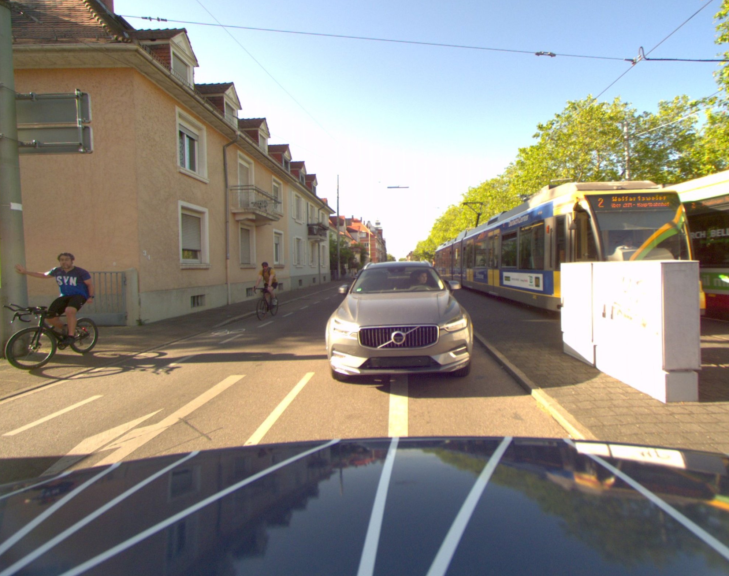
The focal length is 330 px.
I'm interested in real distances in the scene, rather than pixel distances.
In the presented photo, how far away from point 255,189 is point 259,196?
9.97 feet

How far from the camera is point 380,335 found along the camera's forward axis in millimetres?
3841

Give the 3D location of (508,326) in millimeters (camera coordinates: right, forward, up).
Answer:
(3631, 8024, -938)

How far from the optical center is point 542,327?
765cm

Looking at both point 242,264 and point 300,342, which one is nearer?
point 300,342

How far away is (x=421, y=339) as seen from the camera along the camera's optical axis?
3778 millimetres

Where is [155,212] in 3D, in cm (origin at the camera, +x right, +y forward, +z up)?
(-620, 1060, 230)

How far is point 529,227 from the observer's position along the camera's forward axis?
860 centimetres

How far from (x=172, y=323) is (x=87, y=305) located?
4.29m

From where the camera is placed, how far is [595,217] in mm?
6801

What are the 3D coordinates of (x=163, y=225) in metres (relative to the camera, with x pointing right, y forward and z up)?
(-6.14, 10.91, 1.95)

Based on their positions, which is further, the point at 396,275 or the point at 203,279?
the point at 203,279

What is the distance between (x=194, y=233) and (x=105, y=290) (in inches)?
144

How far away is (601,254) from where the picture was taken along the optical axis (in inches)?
300

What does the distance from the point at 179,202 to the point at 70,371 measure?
6.78 metres

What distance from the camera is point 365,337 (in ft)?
12.8

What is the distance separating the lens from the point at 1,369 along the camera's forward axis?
18.7 feet

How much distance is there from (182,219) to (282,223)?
9.35 metres

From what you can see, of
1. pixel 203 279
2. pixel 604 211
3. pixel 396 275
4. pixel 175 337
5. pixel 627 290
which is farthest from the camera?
pixel 203 279

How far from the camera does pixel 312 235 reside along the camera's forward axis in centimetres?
2744

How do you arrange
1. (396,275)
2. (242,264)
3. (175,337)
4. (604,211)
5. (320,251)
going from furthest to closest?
(320,251) > (242,264) > (175,337) > (604,211) > (396,275)

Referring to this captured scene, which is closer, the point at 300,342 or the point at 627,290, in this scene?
the point at 627,290

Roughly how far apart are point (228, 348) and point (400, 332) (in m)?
5.23
